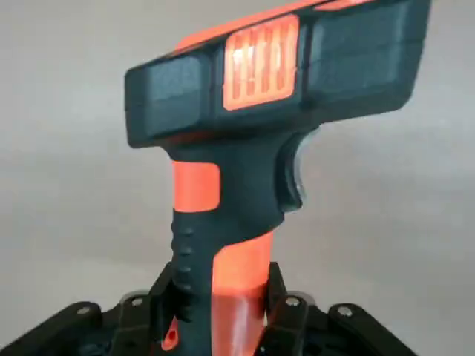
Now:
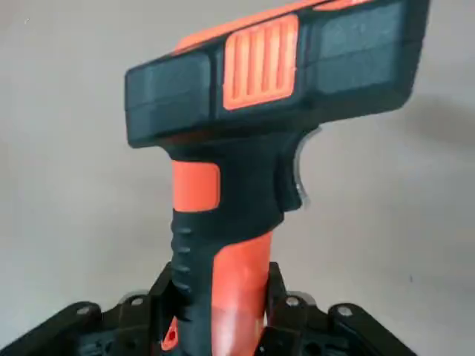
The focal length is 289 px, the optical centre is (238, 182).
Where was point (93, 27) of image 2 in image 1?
[88, 72]
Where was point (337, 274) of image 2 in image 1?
[438, 341]
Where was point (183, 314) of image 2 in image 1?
moved
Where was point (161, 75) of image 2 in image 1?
moved
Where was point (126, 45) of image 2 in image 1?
hidden
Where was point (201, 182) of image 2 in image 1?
moved
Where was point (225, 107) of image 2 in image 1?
moved
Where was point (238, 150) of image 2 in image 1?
moved
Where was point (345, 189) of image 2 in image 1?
[443, 257]
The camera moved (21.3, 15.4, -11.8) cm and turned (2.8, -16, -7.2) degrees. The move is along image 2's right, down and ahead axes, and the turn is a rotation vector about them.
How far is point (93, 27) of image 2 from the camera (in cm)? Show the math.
Same point in image 1: (88, 72)
Lens distortion: small
With the camera's turn undone = (88, 72) rotated by (-2.8, 16, 7.2) degrees = (193, 86)
Parallax in x = 193 - 93 = 100 px
Pixels from centre = 193 - 238 = -45 px
Depth = (focal length * move right - pixels from centre * move ahead) / parallax = (289 * 21.3 - (-45) * (-11.8)) / 100 = (6155.7 - 531) / 100 = 5624.7 / 100 = 56.2 cm
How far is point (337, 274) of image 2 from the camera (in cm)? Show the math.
Same point in image 1: (438, 341)
Lens distortion: small
With the camera's turn undone = (438, 341) rotated by (-2.8, 16, 7.2) degrees = (569, 448)
Parallax in x = 569 - 337 = 232 px
Pixels from centre = 569 - 238 = 331 px
Depth = (focal length * move right - pixels from centre * move ahead) / parallax = (289 * 21.3 - 331 * (-11.8)) / 232 = (6155.7 - (-3905.8)) / 232 = 10061.5 / 232 = 43.4 cm
